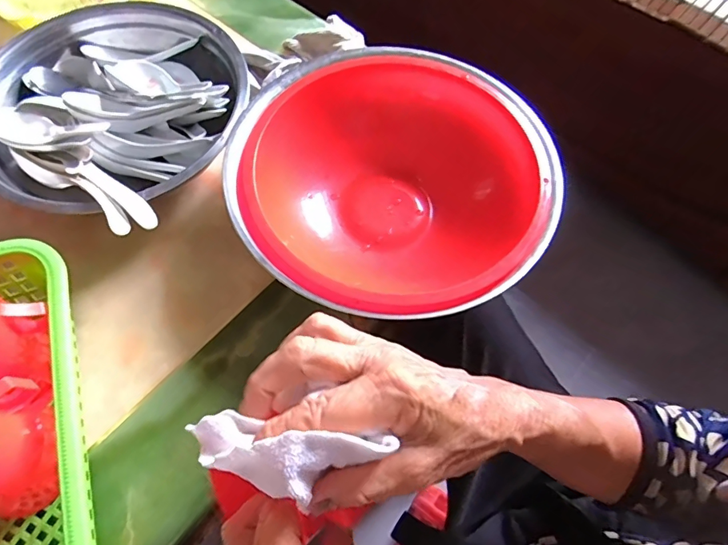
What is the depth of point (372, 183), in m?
0.380
